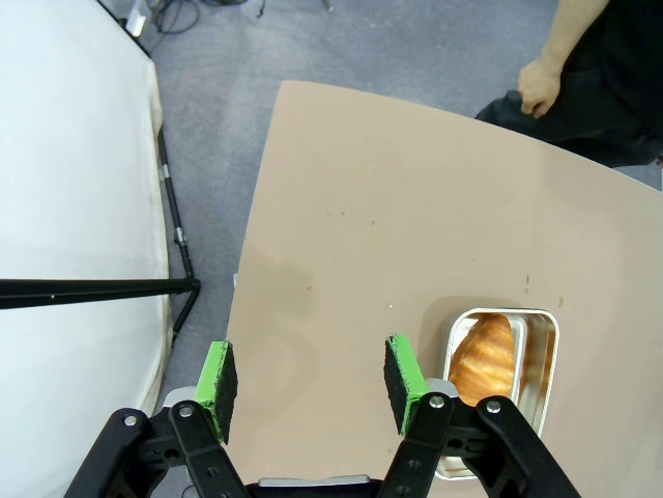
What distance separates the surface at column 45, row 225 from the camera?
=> About 79.2 cm.
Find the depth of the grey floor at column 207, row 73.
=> About 162.6 cm.
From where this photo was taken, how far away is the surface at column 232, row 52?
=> About 163.3 cm.
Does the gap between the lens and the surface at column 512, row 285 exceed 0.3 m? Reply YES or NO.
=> YES.
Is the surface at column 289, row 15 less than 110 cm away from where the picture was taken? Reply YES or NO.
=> NO.
